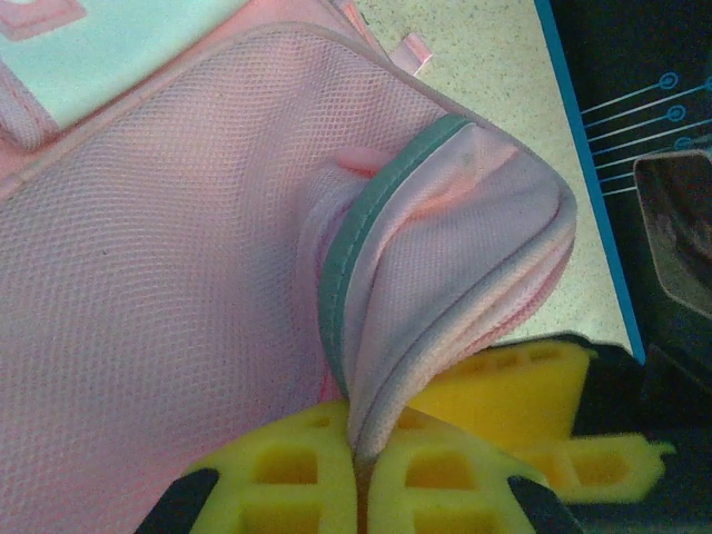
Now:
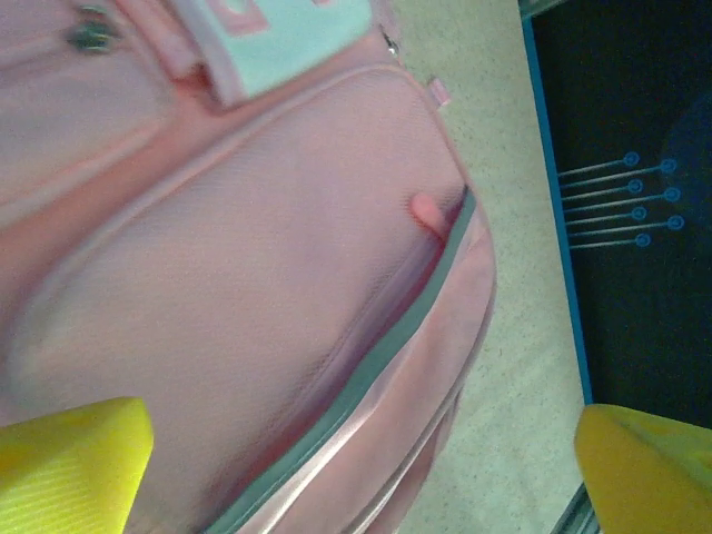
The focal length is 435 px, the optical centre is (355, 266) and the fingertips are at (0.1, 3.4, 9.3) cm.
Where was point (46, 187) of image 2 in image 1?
out of view
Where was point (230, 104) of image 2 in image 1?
[38, 137]
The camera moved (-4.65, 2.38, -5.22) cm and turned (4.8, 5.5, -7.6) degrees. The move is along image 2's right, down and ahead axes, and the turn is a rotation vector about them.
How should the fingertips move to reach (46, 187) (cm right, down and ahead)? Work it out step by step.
Match in image 1: out of view, so can't triangulate
Depth by eye ~ 11.5 cm
Right of the camera = (x - centre x) * depth / focal length = (46 - 355) * 11.5 / 435 = -8.2 cm
Down from the camera = (y - centre y) * depth / focal length = (187 - 266) * 11.5 / 435 = -2.1 cm
From the fingertips = (right, down, depth) - fingertips = (-8.2, -2.1, 11.5) - (0.1, 3.4, 9.3) = (-8.3, -5.5, 2.2) cm
Between the fingers? no
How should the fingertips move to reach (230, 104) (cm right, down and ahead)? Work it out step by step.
Match in image 1: (38, 137)
Lens distortion: small
Corrected for the turn = (38, 137) rotated by (-4.8, -5.5, 7.6) degrees = (-2, 122)
Parallax in x = -2 - 230 = -232 px
Pixels from centre = -2 - 355 = -357 px
Depth = (focal length * move right - pixels from centre * move ahead) / parallax = (435 * (-4.65) - (-357) * (-5.22)) / (-232) = (-2022.75 - 1863.54) / (-232) = -3886.29 / (-232) = 16.8 cm
Right of the camera = (x - centre x) * depth / focal length = (230 - 355) * 16.8 / 435 = -4.8 cm
Down from the camera = (y - centre y) * depth / focal length = (104 - 266) * 16.8 / 435 = -6.3 cm
From the fingertips = (right, down, depth) - fingertips = (-4.8, -6.3, 16.8) - (0.1, 3.4, 9.3) = (-4.9, -9.7, 7.5) cm
Between the fingers? no
